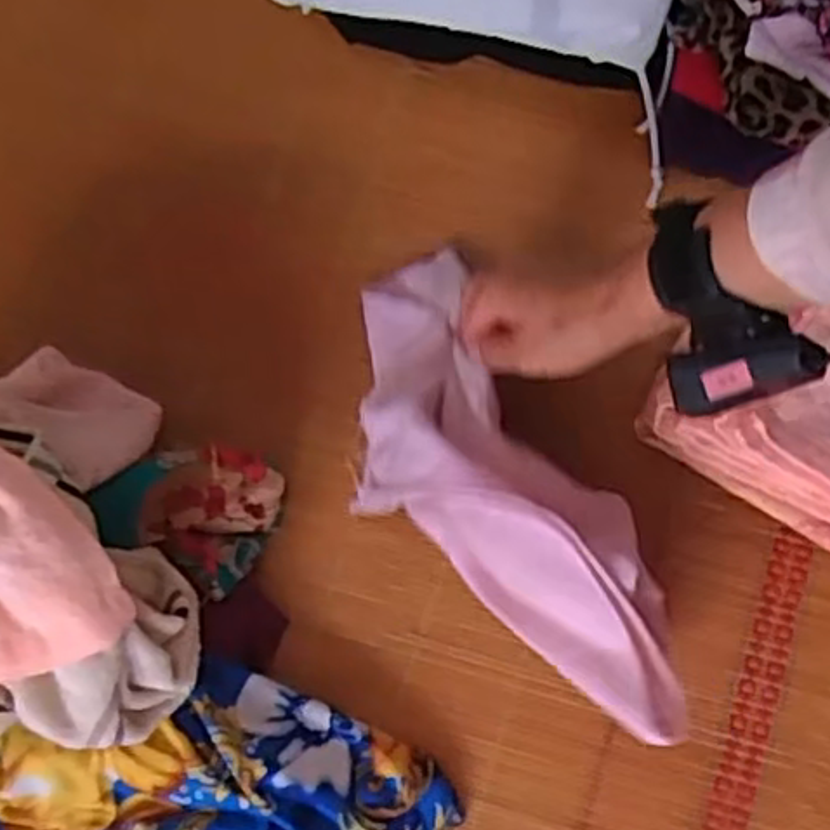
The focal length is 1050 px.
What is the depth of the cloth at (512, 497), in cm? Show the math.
Opposite edges: (363, 291), (668, 746)
Physical size ~ 31.3 cm
Size in pixels = sqrt((668 - 363)**2 + (746 - 291)**2) = 548 px
Depth = focal length * physical size / size in pixels = 1050 * 31.3 / 548 = 60.0 cm
